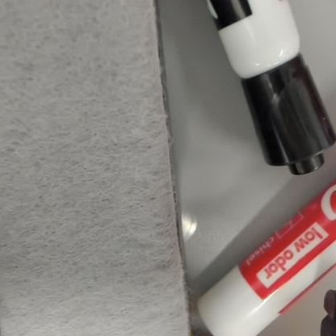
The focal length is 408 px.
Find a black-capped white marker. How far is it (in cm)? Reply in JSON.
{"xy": [275, 69], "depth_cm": 9.7}
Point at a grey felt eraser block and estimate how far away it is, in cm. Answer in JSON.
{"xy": [52, 181], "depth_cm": 9.0}
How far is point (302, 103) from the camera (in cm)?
10.0
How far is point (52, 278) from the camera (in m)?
0.098
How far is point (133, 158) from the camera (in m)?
0.089
